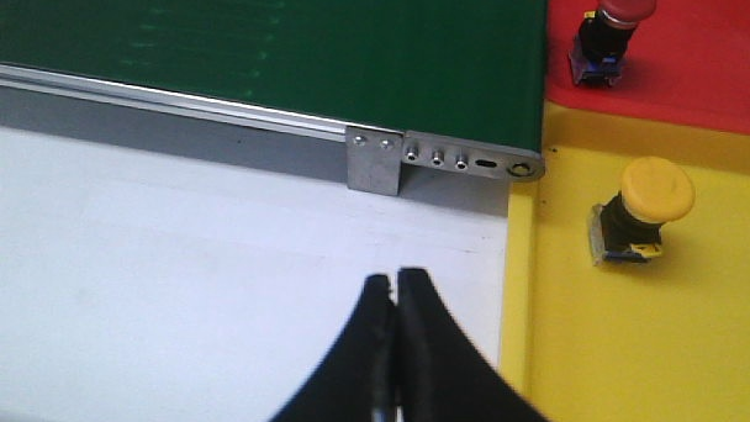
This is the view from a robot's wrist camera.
If this image were split down the middle into two tiles, which tile would lack the part of the red tray seen at (716, 70), left or right?
Left.
In a horizontally flipped print of this photo, which half, right or left, should you tell a friend to check for the part of the red tray seen at (716, 70)?
Left.
